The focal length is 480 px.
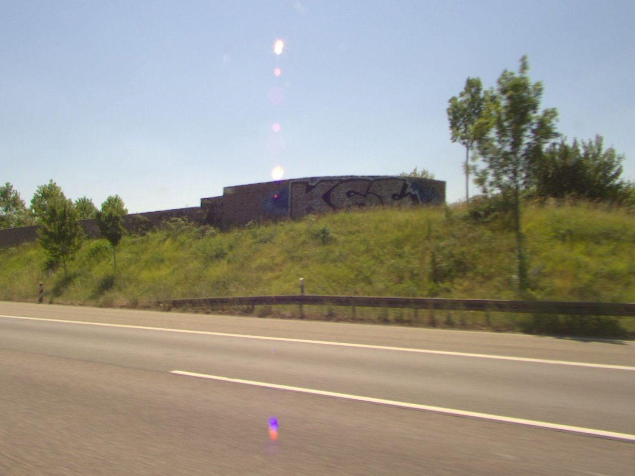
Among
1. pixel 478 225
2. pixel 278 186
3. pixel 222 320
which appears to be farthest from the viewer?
pixel 278 186

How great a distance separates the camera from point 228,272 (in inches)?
912

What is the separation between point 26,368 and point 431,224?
17.0 metres

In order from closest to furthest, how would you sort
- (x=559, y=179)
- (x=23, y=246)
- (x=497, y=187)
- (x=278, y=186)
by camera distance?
(x=497, y=187) → (x=559, y=179) → (x=278, y=186) → (x=23, y=246)

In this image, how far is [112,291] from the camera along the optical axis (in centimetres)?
2585

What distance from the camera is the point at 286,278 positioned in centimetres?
2023

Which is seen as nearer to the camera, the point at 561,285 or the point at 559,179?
the point at 561,285

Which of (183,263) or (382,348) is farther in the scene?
(183,263)

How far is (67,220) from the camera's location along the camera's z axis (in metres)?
30.1

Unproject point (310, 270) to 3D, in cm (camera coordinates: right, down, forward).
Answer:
(-35, 135, 2072)

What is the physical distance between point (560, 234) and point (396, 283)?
6.10m

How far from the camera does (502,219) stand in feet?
66.3

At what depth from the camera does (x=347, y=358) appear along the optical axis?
864 cm

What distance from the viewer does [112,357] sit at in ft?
27.1

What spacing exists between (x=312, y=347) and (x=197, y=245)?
18.8 meters

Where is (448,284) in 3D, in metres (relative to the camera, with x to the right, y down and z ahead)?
(4.60, 1.61, 17.64)

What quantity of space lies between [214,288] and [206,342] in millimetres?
12075

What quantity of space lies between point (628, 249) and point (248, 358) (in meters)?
14.5

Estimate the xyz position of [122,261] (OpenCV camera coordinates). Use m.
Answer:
(-12.60, 1.42, 30.02)

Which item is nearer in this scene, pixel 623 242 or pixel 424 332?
pixel 424 332

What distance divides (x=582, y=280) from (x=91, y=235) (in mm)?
34515

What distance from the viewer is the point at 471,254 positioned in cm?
1865

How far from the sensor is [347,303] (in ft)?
50.8
